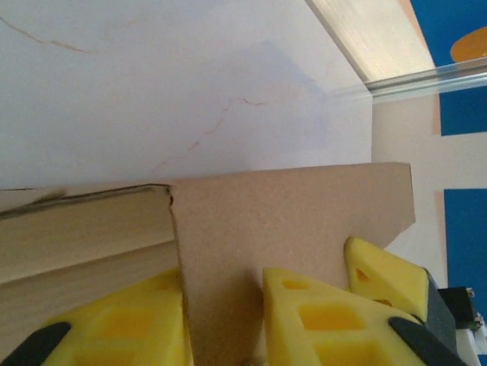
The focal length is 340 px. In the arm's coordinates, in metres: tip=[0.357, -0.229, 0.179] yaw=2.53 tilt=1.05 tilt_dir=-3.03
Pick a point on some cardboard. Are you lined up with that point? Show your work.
Cardboard: pixel (35, 253)
Where the gripper would land if lowered vertically: (228, 284)
Offset right in the picture ≈ 0.013 m (as if seen from straight overhead; perspective puts the point's pixel left of the landing spot)
Offset up in the picture ≈ -0.003 m
Picture right, in the arm's axes = (cos(yaw), sin(yaw)) = (cos(2.53), sin(2.53)) = (-0.819, 0.574)
Picture up, in the arm's axes = (-sin(yaw), cos(yaw)) = (-0.574, -0.819)
Move = offset right * picture right + offset up * picture up = 0.013 * (-0.819, 0.574) + (-0.003) * (-0.574, -0.819) = (-0.009, 0.010) m
New position = tip + move = (0.357, -0.229) + (-0.009, 0.010) = (0.348, -0.219) m
Distance to move = sqrt((-0.009)^2 + 0.010^2) = 0.013 m
Lined up (within 0.02 m)? 0.013 < 0.02, so yes
